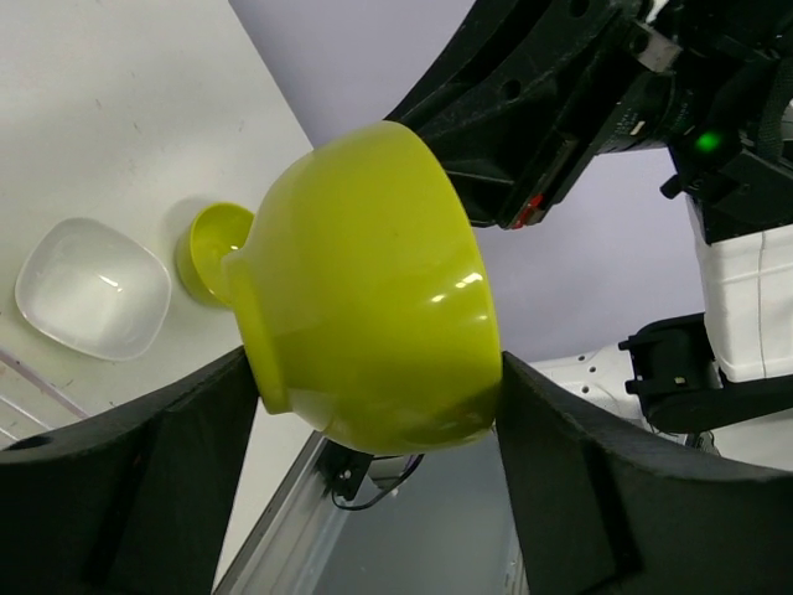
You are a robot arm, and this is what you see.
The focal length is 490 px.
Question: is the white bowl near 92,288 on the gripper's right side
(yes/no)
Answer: No

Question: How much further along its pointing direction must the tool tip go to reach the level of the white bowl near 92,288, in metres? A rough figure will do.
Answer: 0.17 m more.

